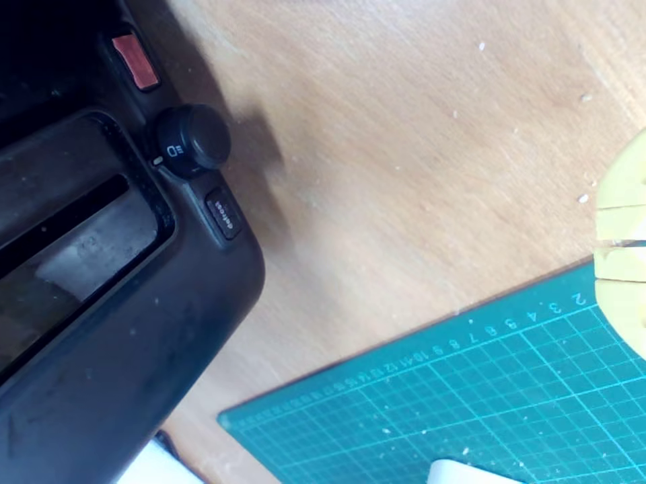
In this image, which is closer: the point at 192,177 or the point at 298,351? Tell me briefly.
That would be the point at 192,177.
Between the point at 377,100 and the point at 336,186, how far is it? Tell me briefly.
Looks like 62 millimetres.
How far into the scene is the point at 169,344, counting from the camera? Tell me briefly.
Roughly 248 millimetres from the viewpoint.
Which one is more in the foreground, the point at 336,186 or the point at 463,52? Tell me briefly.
The point at 463,52 is closer to the camera.
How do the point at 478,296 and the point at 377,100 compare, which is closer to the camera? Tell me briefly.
That would be the point at 377,100.
